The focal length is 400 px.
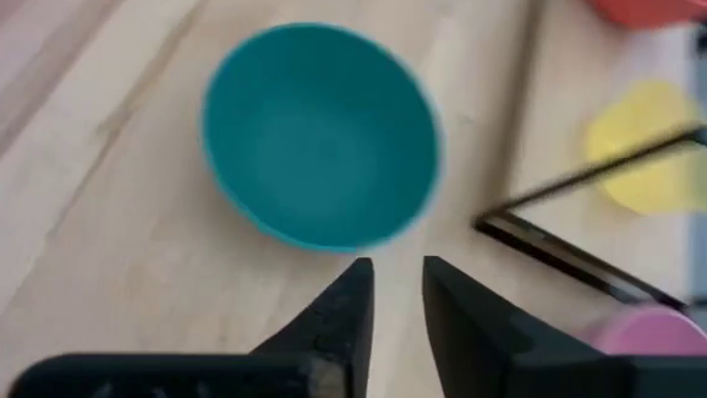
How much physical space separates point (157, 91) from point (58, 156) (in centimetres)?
7.5

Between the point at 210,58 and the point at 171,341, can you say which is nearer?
the point at 171,341

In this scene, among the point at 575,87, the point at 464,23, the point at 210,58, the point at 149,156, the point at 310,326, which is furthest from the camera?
the point at 464,23

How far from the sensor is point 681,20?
1.205 feet

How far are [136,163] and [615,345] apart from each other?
1.220 ft

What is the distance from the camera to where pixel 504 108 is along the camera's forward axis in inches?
15.36

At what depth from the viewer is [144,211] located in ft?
0.84

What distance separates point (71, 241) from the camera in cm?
23.9

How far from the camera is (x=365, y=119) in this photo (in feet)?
0.97

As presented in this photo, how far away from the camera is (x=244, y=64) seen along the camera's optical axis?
0.790ft

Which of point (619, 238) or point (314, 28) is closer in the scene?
point (314, 28)

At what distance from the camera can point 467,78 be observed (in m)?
0.38

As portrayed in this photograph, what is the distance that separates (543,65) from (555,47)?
31 mm

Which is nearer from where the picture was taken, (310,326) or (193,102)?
(310,326)

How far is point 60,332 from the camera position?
225mm

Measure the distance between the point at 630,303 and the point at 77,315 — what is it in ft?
1.47

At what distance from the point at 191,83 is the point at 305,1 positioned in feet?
0.42

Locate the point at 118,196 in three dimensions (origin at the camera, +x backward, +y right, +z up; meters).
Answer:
(-0.254, -0.152, 0.002)

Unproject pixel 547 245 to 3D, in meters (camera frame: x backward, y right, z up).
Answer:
(-0.323, 0.160, -0.038)

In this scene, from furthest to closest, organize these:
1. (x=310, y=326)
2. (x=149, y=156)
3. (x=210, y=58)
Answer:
(x=210, y=58), (x=149, y=156), (x=310, y=326)

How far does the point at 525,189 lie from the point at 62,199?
1.059 ft

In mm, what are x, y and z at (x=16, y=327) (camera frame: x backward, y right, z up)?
(-219, -188, -72)

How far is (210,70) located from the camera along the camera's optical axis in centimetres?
29.9
